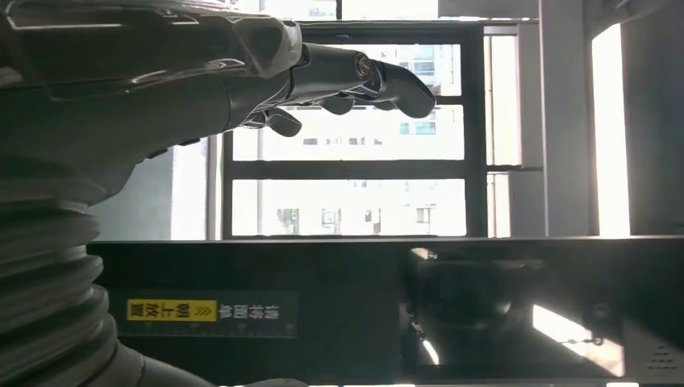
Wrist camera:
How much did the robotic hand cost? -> The photo can't show what the hand cost, so I can't tell.
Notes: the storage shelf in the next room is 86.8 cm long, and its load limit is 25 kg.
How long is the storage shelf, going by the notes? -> The notes say the storage shelf is 86.8 cm long.
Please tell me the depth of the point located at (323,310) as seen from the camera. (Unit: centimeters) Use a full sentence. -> The photo places the point located at (323,310) at a depth of 35.2 cm.
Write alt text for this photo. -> A dark robotic hand with a ribbed wrist reaches out above a black surface bearing a Chinese label, with bright windows behind it.
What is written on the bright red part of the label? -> The coloured part of the label is yellow, not red, and it has dark Chinese characters and an arrow-like mark on it.
